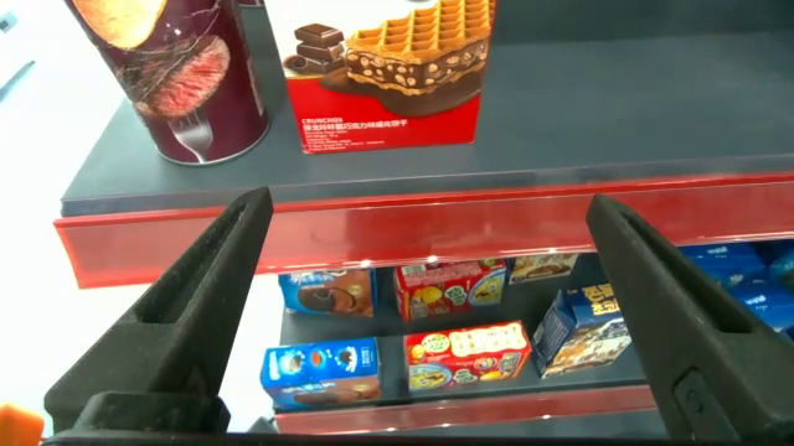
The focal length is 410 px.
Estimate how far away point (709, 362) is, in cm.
7.6
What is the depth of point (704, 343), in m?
0.077
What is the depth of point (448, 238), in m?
0.217
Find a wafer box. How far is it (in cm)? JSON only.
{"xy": [385, 57], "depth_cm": 18.3}
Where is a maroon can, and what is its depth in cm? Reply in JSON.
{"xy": [169, 42], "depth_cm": 17.4}
